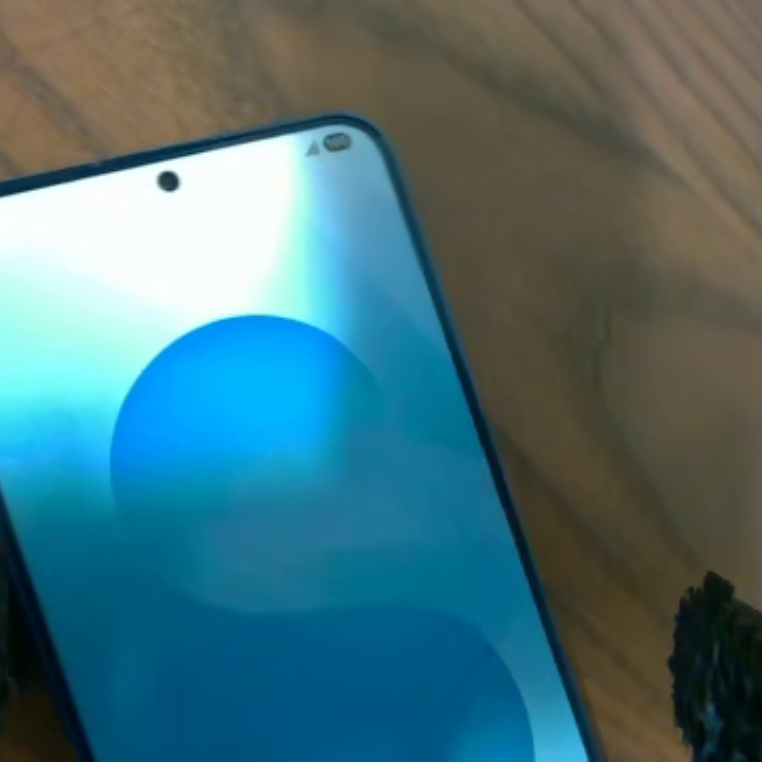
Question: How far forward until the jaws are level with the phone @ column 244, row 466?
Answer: The remaining forward travel before the fingers are even with the phone @ column 244, row 466 is 1.5 cm.

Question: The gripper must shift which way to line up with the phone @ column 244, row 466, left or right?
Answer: Horizontally, the phone @ column 244, row 466 is offset from the gripper to the left.

